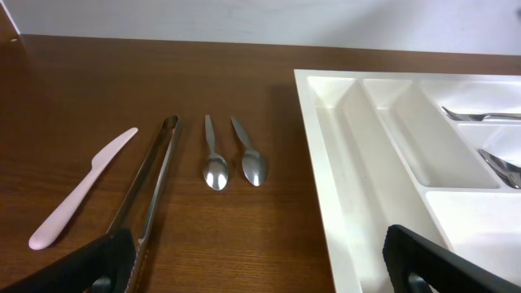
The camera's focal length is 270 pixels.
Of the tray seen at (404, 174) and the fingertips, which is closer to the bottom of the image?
The fingertips are closer to the bottom edge than the tray seen at (404, 174).

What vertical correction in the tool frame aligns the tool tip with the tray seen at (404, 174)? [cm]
Move the gripper 6.3 centimetres down.

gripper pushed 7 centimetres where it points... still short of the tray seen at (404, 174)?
Yes

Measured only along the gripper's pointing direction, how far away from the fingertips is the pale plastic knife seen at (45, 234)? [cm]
Roughly 10.7 centimetres.

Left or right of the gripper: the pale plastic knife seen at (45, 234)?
Going by the photo, left.

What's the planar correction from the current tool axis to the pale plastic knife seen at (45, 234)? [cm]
Move 19.5 centimetres left and 10.4 centimetres down.

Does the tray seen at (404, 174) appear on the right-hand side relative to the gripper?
Yes

